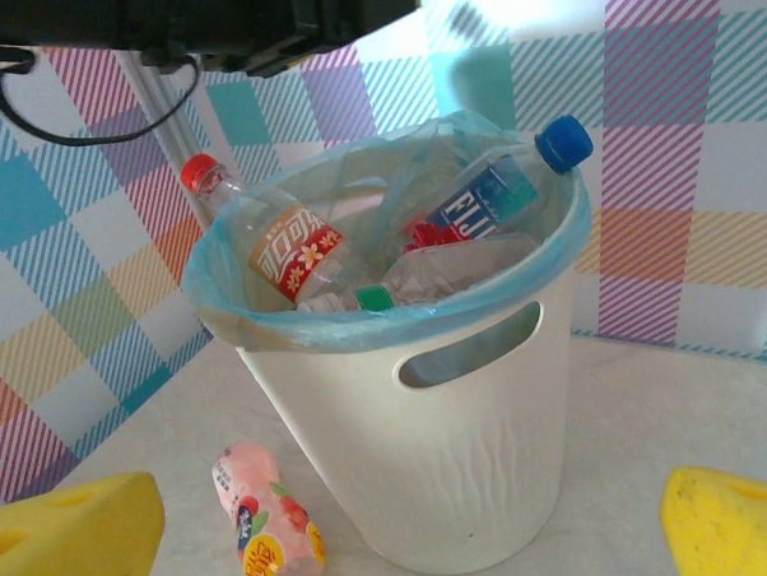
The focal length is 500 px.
Prompt: Moving forward 7 centimetres, would the gripper's fingertips stop short of the tall cream-white cylindrical plastic bin at pixel x=442, y=472? Answer in JSON.
Response: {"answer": true}

Prompt: in this photo, which way does the tall cream-white cylindrical plastic bin at pixel x=442, y=472 have to slide to end up at the pink-labelled bottle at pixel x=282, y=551: right or left? Answer in JSON.
Response: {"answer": "left"}

Prompt: For alignment with the gripper, which side of the frame should the light teal plastic bag at pixel x=363, y=185 be shifted toward? Answer in JSON.
Response: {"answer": "right"}

